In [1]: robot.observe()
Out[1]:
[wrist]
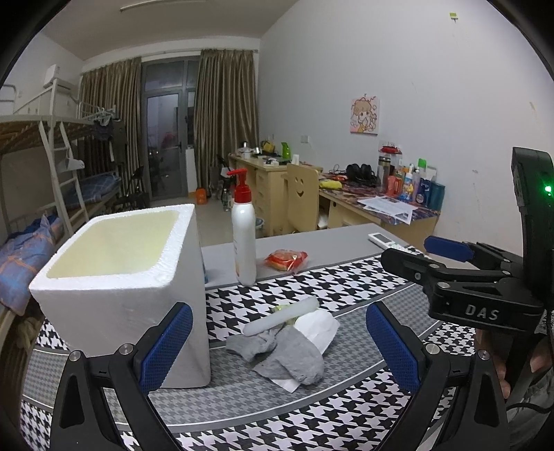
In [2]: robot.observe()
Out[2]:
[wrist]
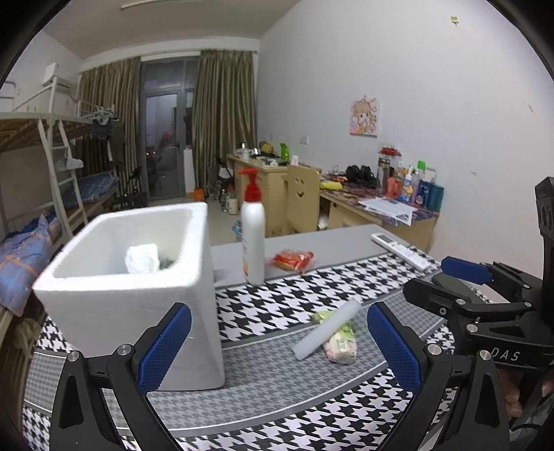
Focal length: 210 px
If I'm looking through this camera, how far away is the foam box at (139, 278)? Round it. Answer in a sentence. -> It's roughly 5 in from the lens.
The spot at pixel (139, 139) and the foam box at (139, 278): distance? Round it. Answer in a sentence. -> That's roughly 151 in.
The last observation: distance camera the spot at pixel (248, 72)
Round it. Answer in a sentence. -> It's 112 in away.
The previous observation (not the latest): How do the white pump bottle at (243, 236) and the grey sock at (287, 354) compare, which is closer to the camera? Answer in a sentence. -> The grey sock is nearer.
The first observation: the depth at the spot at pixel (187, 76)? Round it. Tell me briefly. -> Roughly 103 in.
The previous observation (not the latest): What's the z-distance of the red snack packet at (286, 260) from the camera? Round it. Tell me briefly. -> 16 in or so.
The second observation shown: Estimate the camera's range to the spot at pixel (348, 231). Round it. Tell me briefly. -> Somewhere near 24 in.
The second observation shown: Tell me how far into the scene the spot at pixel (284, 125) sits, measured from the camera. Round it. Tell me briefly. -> Close to 97 in.
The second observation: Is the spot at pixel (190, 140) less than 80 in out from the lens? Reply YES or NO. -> NO.
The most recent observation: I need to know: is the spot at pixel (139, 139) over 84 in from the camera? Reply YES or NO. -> YES.
